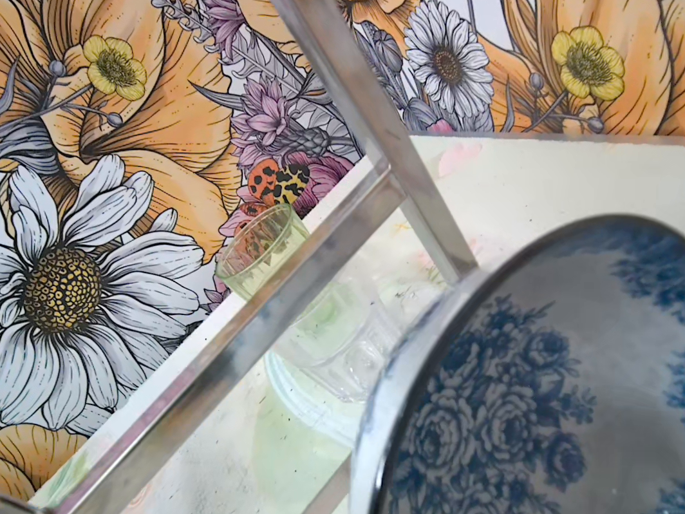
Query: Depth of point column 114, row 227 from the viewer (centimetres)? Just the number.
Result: 57.6
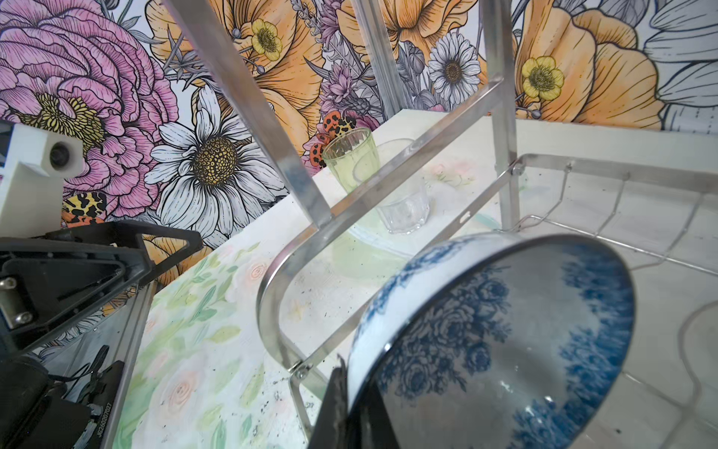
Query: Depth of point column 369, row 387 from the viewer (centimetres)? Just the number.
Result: 7.0
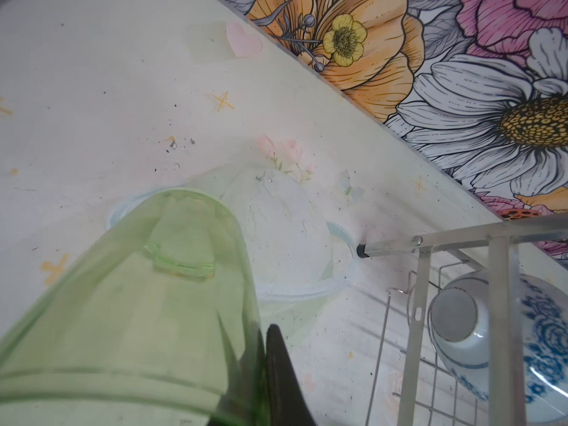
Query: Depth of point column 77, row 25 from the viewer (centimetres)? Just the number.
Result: 21.0
